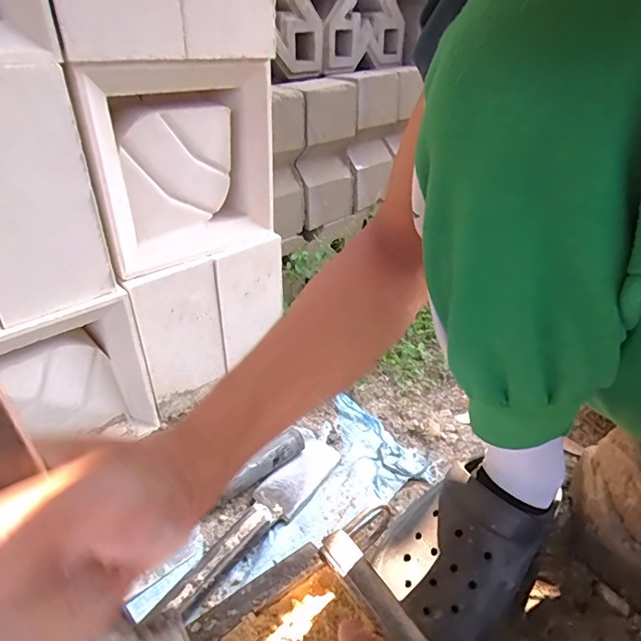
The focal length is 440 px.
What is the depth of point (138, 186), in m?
0.448
